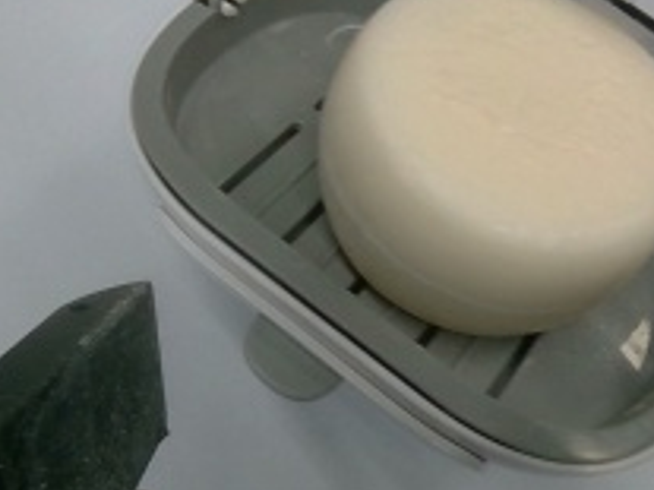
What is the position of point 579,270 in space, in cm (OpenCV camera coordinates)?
(4.6, 0.5, 12.1)

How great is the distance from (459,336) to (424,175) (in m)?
0.037

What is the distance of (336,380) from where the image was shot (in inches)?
7.04

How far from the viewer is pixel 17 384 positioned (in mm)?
70

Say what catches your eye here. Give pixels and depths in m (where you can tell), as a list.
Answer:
- round cream soap bar (503, 147)
- grey soap box (241, 172): 0.155 m

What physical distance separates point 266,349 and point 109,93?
88mm

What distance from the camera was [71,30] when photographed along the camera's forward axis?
0.693ft

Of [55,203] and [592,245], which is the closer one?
[592,245]

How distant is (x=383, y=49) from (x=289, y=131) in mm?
34

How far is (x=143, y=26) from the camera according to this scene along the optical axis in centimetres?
20.7

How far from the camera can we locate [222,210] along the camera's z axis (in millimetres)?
140

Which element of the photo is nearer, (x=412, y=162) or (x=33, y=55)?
(x=412, y=162)

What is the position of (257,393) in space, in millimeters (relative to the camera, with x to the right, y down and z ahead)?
(-18, 39, 183)

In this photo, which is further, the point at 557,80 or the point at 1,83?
the point at 1,83

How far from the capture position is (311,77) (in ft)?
0.535

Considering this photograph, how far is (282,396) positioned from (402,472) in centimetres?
3.7

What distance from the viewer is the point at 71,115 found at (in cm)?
20.7

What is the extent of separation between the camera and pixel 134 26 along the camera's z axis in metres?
0.208
